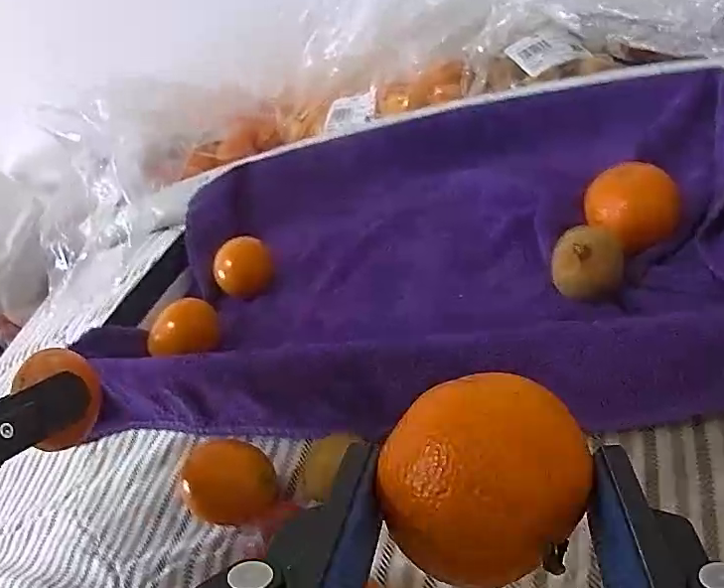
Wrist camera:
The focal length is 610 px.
Input: The point at (635,266) or the point at (556,89): which one is nearer the camera?
Output: the point at (635,266)
Input: Please report the distance between the lens and the point at (616,384).
Output: 16.4 centimeters
Input: Calculate the distance from the point at (616,384) to the point at (154,525).
Output: 18.9 centimeters
Input: Of the point at (72,468) and the point at (669,356), which sits deeper in the scene?
Output: the point at (72,468)
